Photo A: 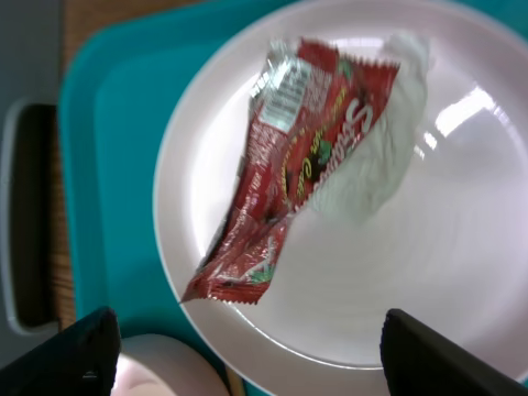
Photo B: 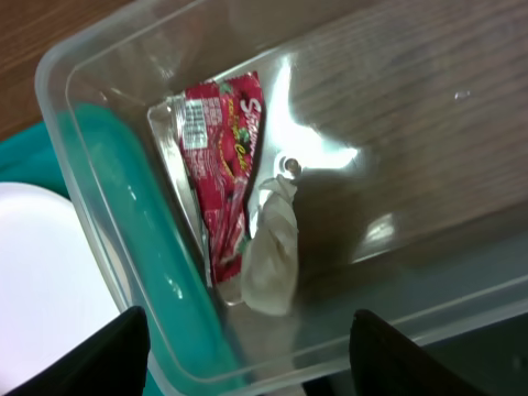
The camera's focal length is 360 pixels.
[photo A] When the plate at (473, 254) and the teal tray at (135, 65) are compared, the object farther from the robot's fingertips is the teal tray.
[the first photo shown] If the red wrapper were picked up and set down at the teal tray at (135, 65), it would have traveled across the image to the left.
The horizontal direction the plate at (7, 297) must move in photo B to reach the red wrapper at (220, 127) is right.
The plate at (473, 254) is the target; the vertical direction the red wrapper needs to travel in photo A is down.
